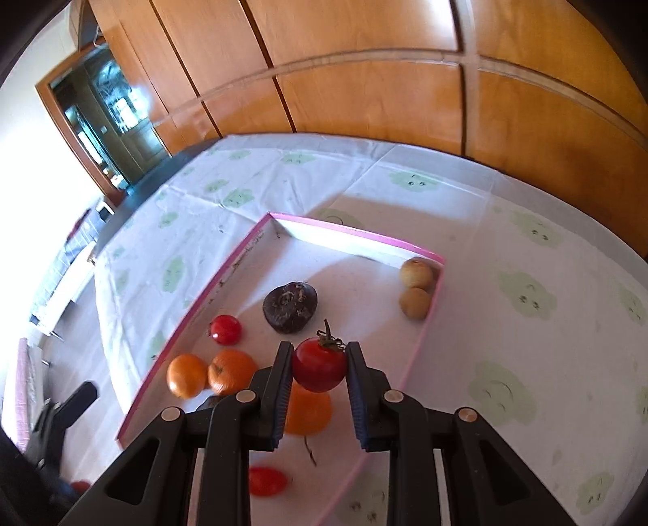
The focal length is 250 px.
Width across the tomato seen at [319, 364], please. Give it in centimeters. I'd estimate 2.9 centimeters.
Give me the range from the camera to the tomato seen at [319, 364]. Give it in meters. It's 0.104 meters away.
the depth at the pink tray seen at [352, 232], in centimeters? 21.6 centimeters.
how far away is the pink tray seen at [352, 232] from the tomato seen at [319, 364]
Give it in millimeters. I'd say 140 millimeters.
